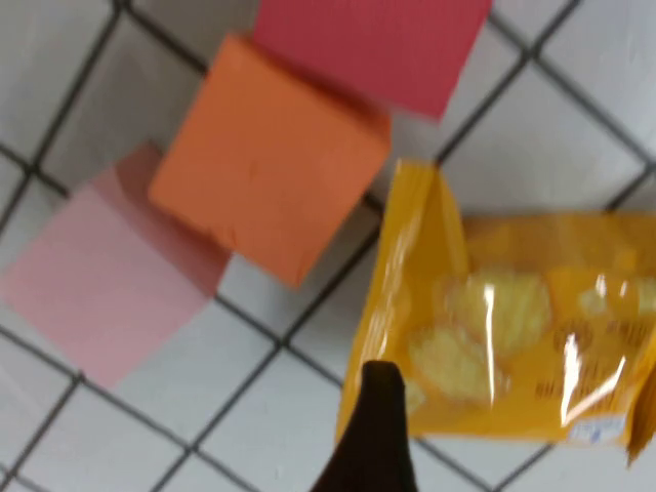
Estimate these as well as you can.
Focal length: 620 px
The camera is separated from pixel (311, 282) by 176 millimetres.
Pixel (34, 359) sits 192 millimetres from the camera.
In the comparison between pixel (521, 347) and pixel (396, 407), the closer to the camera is pixel (396, 407).
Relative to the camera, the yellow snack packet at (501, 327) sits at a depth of 143 millimetres.
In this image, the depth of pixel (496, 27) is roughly 149 millimetres.
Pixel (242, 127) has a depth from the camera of 126 millimetres.
